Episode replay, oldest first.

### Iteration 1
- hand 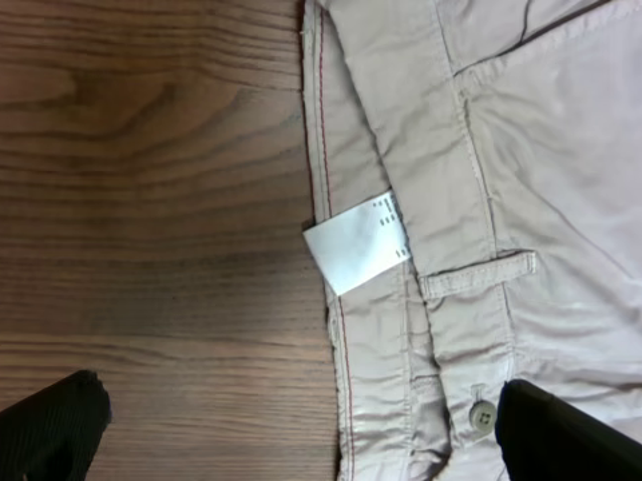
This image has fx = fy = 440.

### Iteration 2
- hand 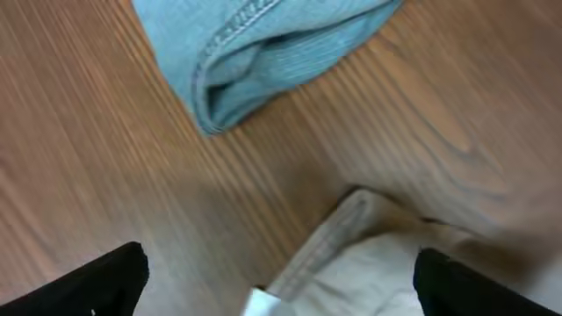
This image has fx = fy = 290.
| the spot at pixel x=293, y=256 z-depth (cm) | 19 |
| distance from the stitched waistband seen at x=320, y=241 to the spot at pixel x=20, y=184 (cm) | 22 |
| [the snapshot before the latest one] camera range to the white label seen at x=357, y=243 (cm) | 21 |
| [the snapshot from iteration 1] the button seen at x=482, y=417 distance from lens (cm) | 26 |
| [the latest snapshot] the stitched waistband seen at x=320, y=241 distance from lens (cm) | 19 |
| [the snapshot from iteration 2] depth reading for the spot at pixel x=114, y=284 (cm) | 8 |
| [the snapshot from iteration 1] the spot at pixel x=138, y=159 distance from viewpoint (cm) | 18 |
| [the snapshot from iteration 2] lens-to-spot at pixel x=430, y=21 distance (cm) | 20 |
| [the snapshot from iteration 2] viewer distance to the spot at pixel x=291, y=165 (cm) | 20 |
